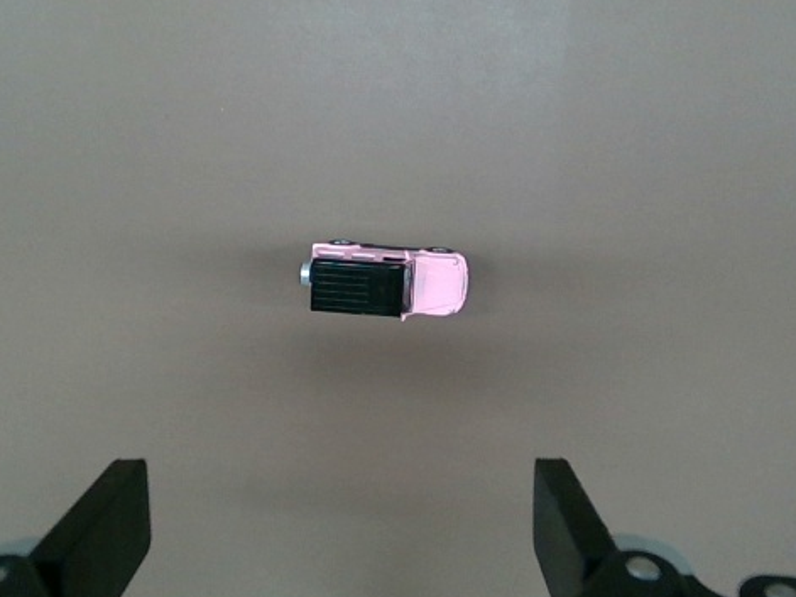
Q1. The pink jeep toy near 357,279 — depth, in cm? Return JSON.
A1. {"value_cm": 49.4}

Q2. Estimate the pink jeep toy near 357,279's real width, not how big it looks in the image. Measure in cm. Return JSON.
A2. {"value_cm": 5.2}

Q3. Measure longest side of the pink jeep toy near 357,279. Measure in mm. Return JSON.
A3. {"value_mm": 129}

